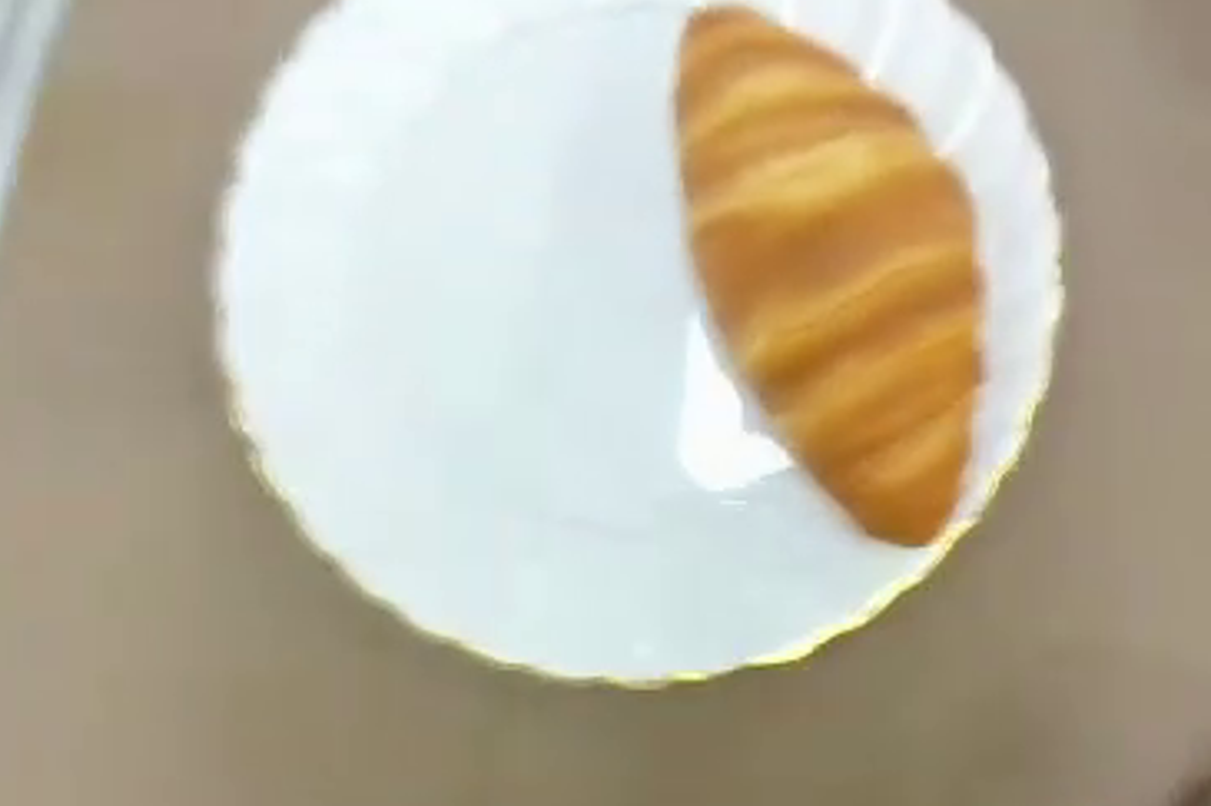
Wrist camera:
**Question:** Which is physically smaller: the plate @ (486, 403), or the bread?
**Answer:** bread

**Question:** quick one: in the image, would the bread go down or up to get to the plate @ (486, 403)?
**Answer:** down

**Question:** Would a person carrying the bread over to the plate @ (486, 403) have to move it toward the right or the left side of the photo?
**Answer:** left

